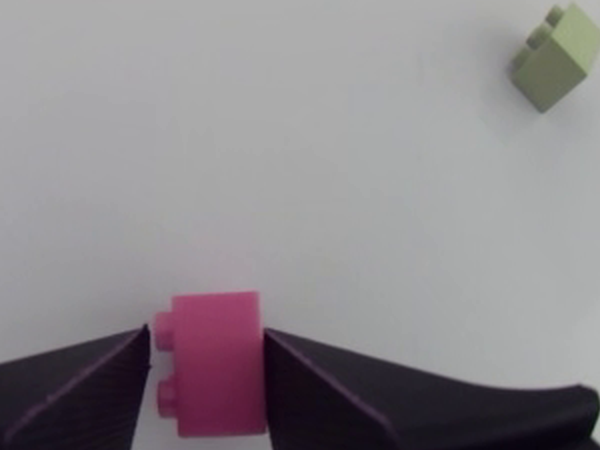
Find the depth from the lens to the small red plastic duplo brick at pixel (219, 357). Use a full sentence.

The depth of the small red plastic duplo brick at pixel (219, 357) is 9.4 cm.

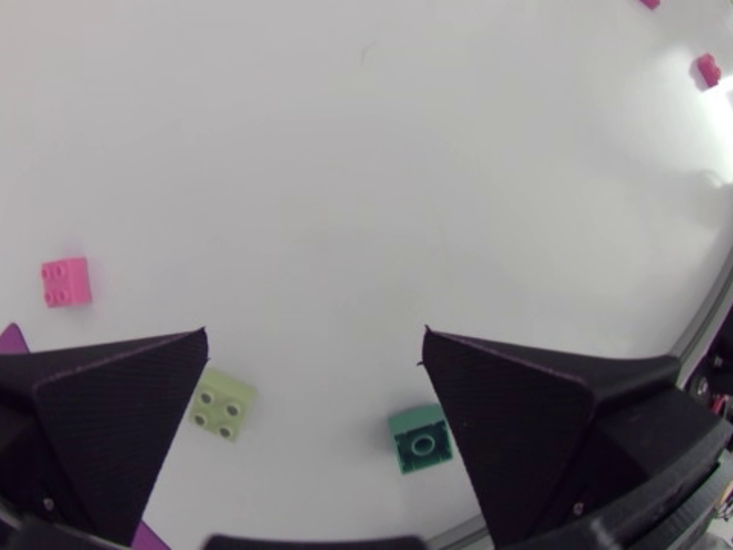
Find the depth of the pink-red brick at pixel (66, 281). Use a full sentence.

The depth of the pink-red brick at pixel (66, 281) is 15.8 cm.

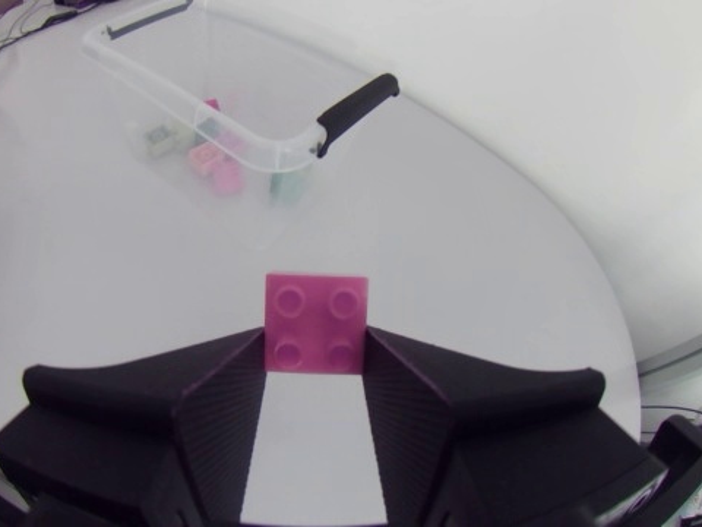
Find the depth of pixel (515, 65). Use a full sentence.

The depth of pixel (515, 65) is 42.3 cm.

